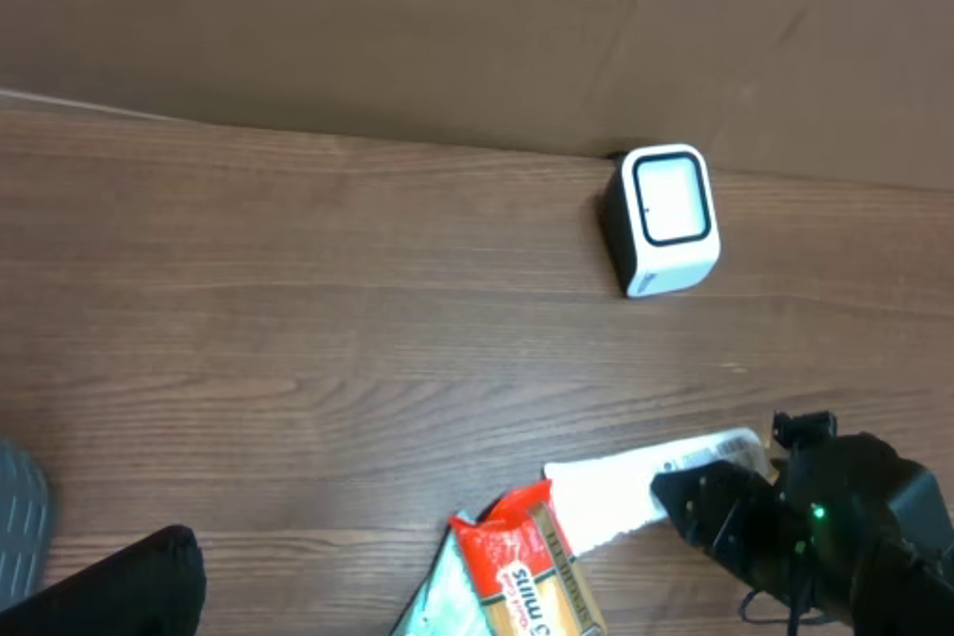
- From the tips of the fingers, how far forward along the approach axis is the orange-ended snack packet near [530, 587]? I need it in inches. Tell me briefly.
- 10.2 inches from the fingertips.
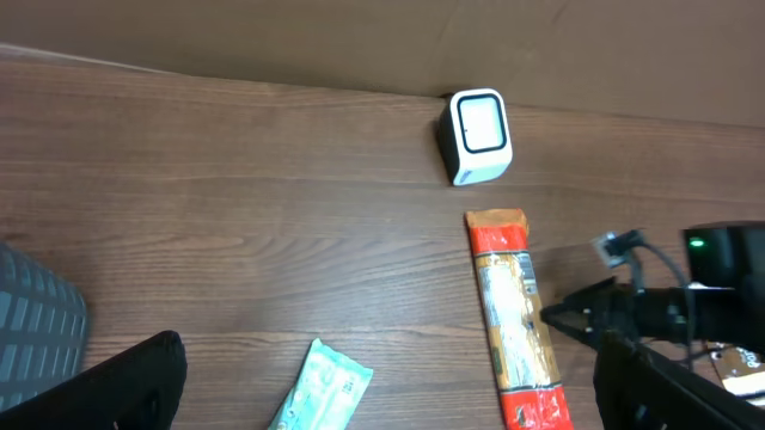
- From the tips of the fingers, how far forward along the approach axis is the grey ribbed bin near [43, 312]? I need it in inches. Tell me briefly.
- 7.8 inches from the fingertips.
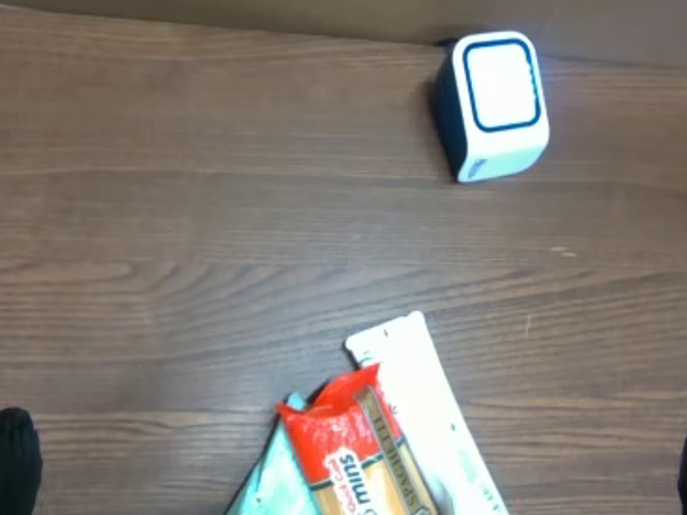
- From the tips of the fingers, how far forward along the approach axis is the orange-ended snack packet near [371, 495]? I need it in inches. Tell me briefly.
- 9.7 inches from the fingertips.
